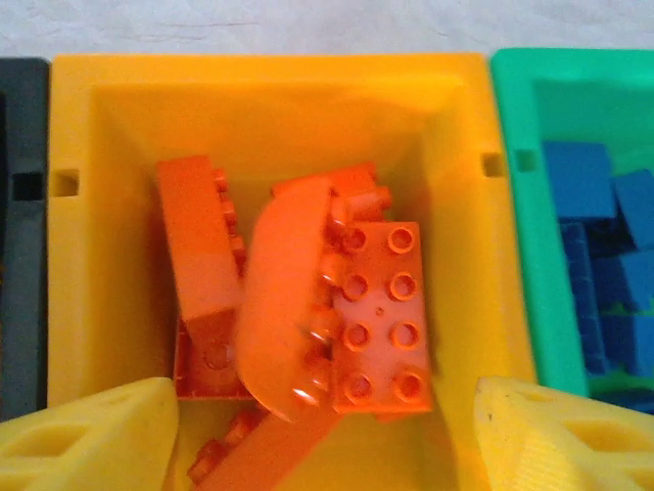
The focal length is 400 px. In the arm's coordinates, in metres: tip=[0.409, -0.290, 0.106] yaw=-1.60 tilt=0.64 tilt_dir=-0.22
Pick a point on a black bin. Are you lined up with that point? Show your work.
Black bin: at (20, 205)
Where the gripper would land, going straight down: (319, 392)
Offset right in the image: about -0.075 m
Offset up in the image: about 0.047 m
Image right, in the arm's axes = (cos(yaw), sin(yaw)) = (cos(-1.60), sin(-1.60)) = (-0.029, -1.000)
Image up, in the arm's axes = (-sin(yaw), cos(yaw)) = (1.000, -0.029)
Move = offset right * image right + offset up * image up = -0.075 * (-0.029, -1.000) + 0.047 * (1.000, -0.029) = (0.049, 0.074) m
Target = tip + move = (0.409, -0.290) + (0.049, 0.074) = (0.458, -0.216) m
Length of the move = sqrt(0.049^2 + 0.074^2) = 0.089 m
Lined up (within 0.02 m)? 0.089 >= 0.02, so no
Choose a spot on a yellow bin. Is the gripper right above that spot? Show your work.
Yellow bin: at (277, 77)
Where the gripper would land, going straight down: (319, 392)
Offset right in the image: about -0.011 m
Offset up in the image: about 0.084 m
Image right, in the arm's axes = (cos(yaw), sin(yaw)) = (cos(-1.60), sin(-1.60)) = (-0.029, -1.000)
Image up, in the arm's axes = (-sin(yaw), cos(yaw)) = (1.000, -0.029)
Move = offset right * image right + offset up * image up = -0.011 * (-0.029, -1.000) + 0.084 * (1.000, -0.029) = (0.084, 0.009) m
Target = tip + move = (0.409, -0.290) + (0.084, 0.009) = (0.493, -0.281) m
Length of the move = sqrt(0.084^2 + 0.009^2) = 0.084 m
Lined up (within 0.02 m)? 0.084 >= 0.02, so no
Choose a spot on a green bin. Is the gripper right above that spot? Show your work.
Green bin: at (516, 102)
Where the gripper would land, going straight down: (319, 392)
Offset right in the image: about 0.058 m
Offset up in the image: about 0.080 m
Image right, in the arm's axes = (cos(yaw), sin(yaw)) = (cos(-1.60), sin(-1.60)) = (-0.029, -1.000)
Image up, in the arm's axes = (-sin(yaw), cos(yaw)) = (1.000, -0.029)
Move = offset right * image right + offset up * image up = 0.058 * (-0.029, -1.000) + 0.080 * (1.000, -0.029) = (0.078, -0.060) m
Target = tip + move = (0.409, -0.290) + (0.078, -0.060) = (0.487, -0.350) m
Length of the move = sqrt(0.078^2 + (-0.060)^2) = 0.098 m
Lined up (within 0.02 m)? 0.098 >= 0.02, so no
